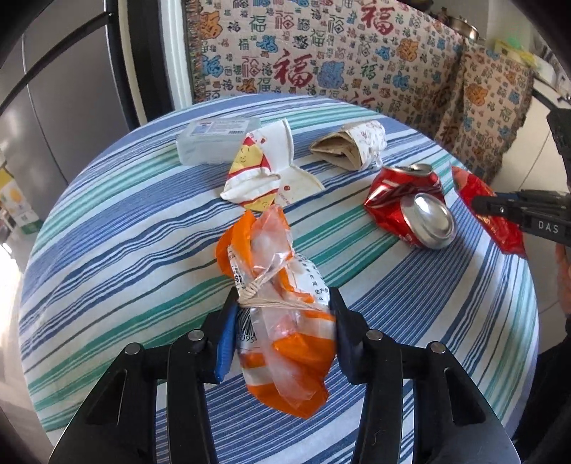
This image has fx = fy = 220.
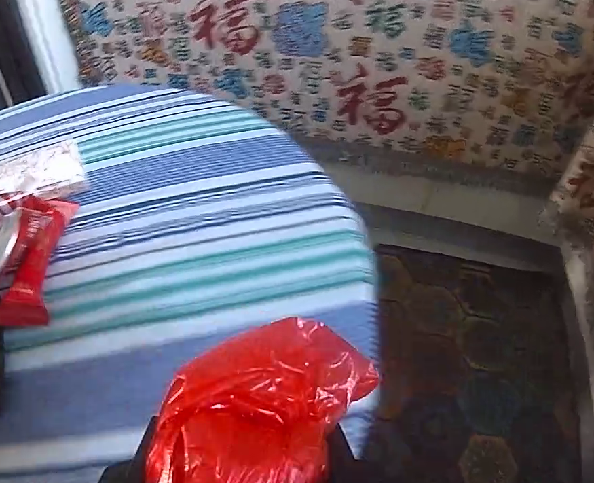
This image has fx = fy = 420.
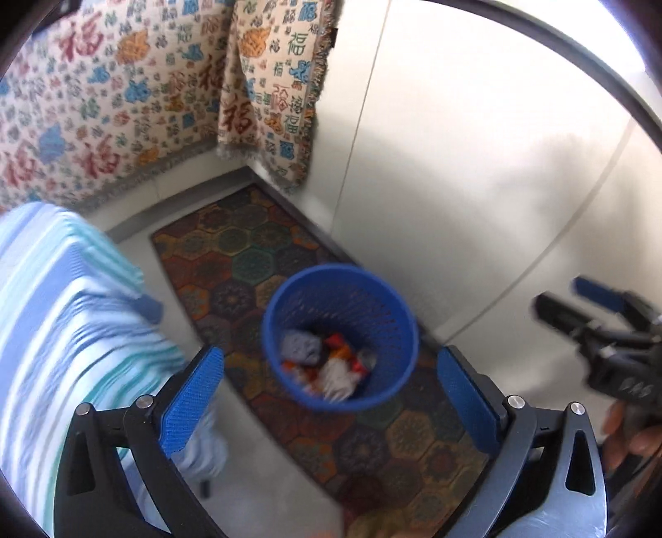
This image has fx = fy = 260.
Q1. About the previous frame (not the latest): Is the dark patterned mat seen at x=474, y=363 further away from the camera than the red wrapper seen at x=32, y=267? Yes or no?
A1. Yes

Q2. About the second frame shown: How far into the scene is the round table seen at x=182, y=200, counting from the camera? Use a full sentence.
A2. The range from the camera to the round table seen at x=182, y=200 is 32.7 cm.

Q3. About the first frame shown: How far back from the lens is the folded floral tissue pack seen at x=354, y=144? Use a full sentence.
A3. The folded floral tissue pack seen at x=354, y=144 appears at a camera distance of 19.6 cm.

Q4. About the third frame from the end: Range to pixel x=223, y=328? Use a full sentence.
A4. The distance between the lens and pixel x=223, y=328 is 7.9 cm.

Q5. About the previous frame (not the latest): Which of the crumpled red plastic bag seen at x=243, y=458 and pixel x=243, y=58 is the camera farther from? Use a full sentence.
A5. For the crumpled red plastic bag seen at x=243, y=458 versus pixel x=243, y=58, the deeper object is pixel x=243, y=58.

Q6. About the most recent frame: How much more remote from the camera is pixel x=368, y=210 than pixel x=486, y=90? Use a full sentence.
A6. Subtracting the depth of pixel x=486, y=90 from that of pixel x=368, y=210 gives 30.6 cm.

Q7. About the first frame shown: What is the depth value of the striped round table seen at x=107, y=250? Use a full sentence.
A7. From the lens, the striped round table seen at x=107, y=250 is about 13.9 cm away.

